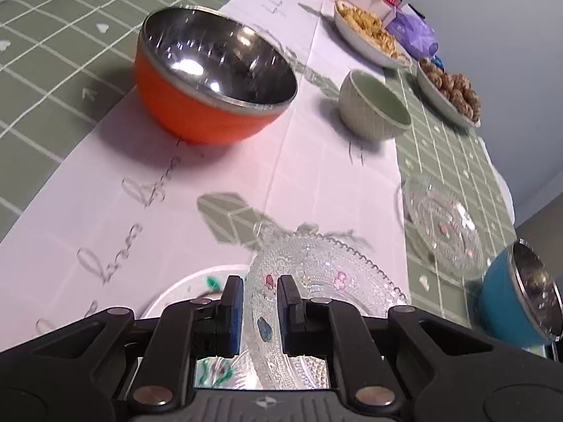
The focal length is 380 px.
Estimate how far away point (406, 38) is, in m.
0.849
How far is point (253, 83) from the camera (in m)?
0.300
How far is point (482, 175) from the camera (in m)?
0.612
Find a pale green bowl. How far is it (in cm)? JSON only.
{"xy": [371, 111], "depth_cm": 38.6}
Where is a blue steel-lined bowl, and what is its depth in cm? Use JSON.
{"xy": [518, 301], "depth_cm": 29.4}
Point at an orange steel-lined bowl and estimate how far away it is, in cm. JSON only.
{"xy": [219, 65], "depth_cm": 29.7}
